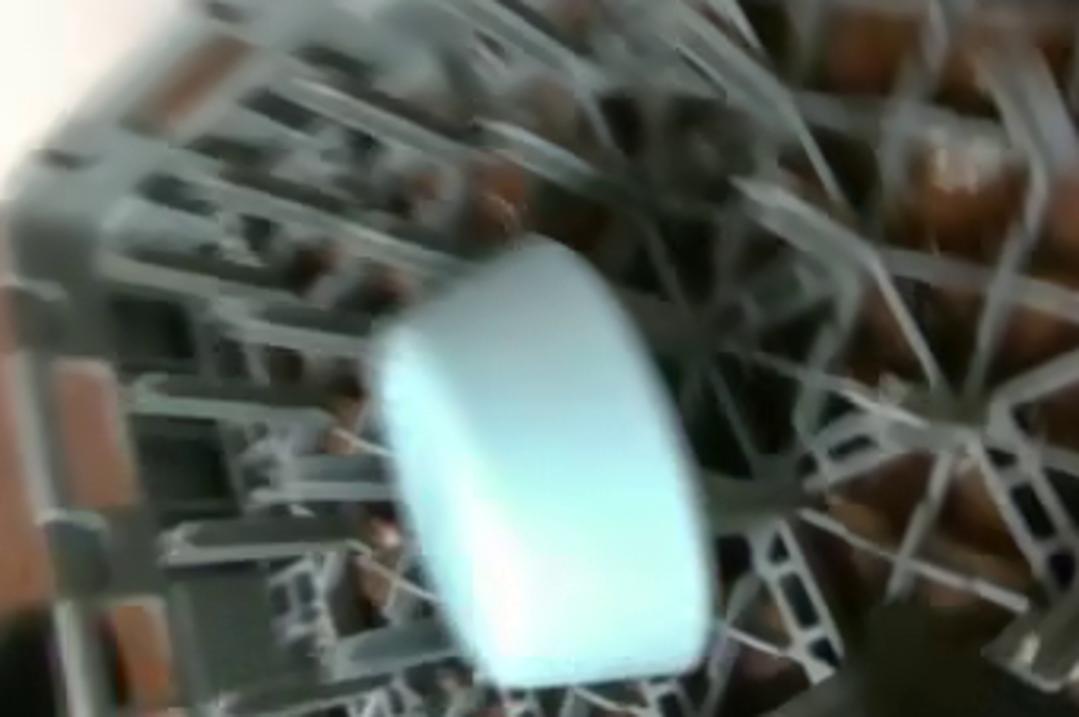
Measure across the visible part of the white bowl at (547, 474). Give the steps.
Physical size ≈ 10.1 cm
Edge pixels: (471, 271), (616, 677)
Apparent size = sqrt((616 - 471)^2 + (677 - 271)^2) = 431 px
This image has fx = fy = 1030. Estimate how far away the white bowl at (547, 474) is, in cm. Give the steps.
Distance = focal length * physical size / apparent size = 1030 * 10.1 / 431 = 24.1 cm
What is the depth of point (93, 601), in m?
0.349
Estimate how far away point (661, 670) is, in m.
0.243
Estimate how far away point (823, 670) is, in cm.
28.2
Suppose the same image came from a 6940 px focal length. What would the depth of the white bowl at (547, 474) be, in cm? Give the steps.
Distance = focal length * physical size / apparent size = 6940 * 10.1 / 431 = 162.6 cm
